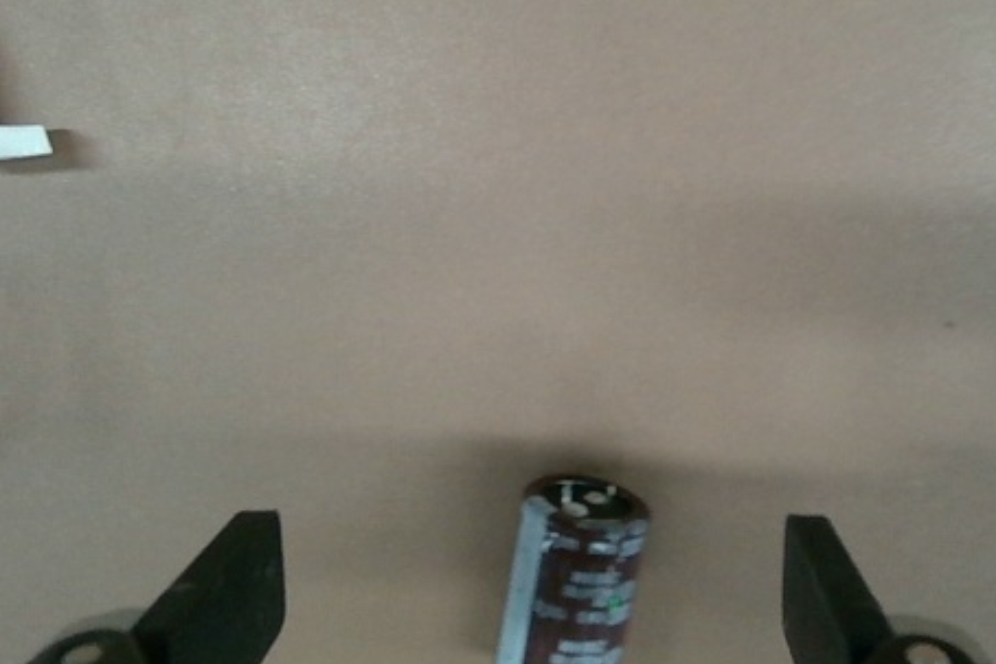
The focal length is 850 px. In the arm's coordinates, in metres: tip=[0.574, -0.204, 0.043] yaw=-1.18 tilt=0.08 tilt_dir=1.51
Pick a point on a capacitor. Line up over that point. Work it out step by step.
Capacitor: pixel (580, 590)
Where the gripper would land: (548, 513)
Gap right in the picture ≈ 0.007 m
Gap up in the picture ≈ -0.017 m
Picture right, in the arm's axes = (cos(yaw), sin(yaw)) = (cos(-1.18), sin(-1.18)) = (0.381, -0.925)
Picture up, in the arm's axes = (-sin(yaw), cos(yaw)) = (0.925, 0.381)
Move = gap right × picture right + gap up × picture up = 0.007 × (0.381, -0.925) + (-0.017) × (0.925, 0.381) = (-0.013, -0.013) m
Goal = tip + move = (0.574, -0.204) + (-0.013, -0.013) = (0.561, -0.217) m
Distance to move = √((-0.013)² + (-0.013)²) = 0.018 m
Lined up before the move (within 0.02 m)? 0.018 < 0.02, so yes
